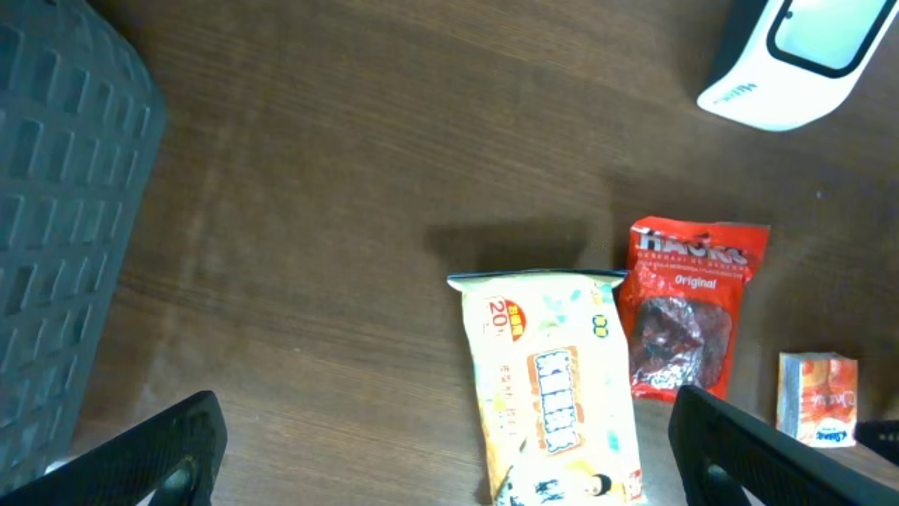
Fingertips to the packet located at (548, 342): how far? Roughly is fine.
26 cm
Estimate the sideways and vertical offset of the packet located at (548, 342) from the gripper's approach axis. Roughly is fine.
right by 7 cm, down by 14 cm
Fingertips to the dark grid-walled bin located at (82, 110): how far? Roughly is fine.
26 cm
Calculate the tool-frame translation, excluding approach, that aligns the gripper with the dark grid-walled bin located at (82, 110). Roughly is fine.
left by 19 cm, up by 4 cm
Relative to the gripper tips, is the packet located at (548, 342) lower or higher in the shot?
higher
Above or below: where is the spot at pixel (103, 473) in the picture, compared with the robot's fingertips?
below
